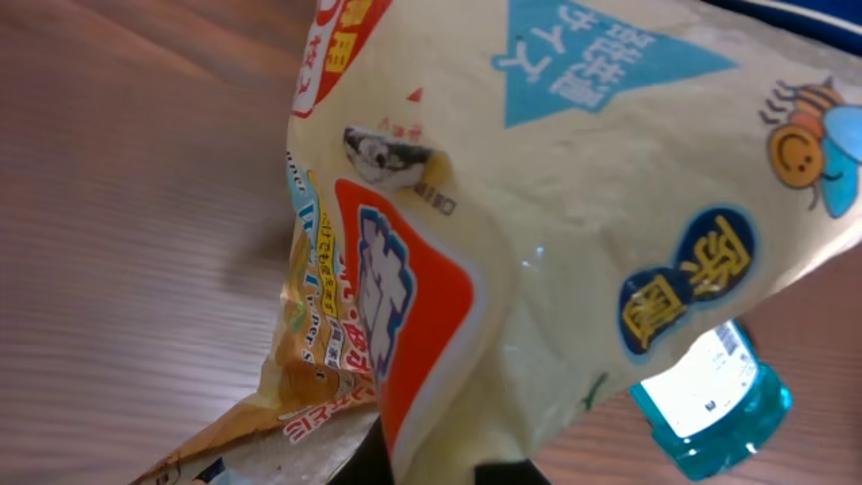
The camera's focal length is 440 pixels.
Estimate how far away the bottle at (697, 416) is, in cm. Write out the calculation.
True size ~ 7.5 cm
Edge pixels: (660, 445), (766, 365)
Apparent size = sqrt((766 - 660)**2 + (445 - 365)**2) = 133 px
Distance = focal length * true size / apparent size = 440 * 7.5 / 133 = 24.8 cm
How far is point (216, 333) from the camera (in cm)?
20.5
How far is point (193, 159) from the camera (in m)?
0.190
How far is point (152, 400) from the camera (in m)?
0.204
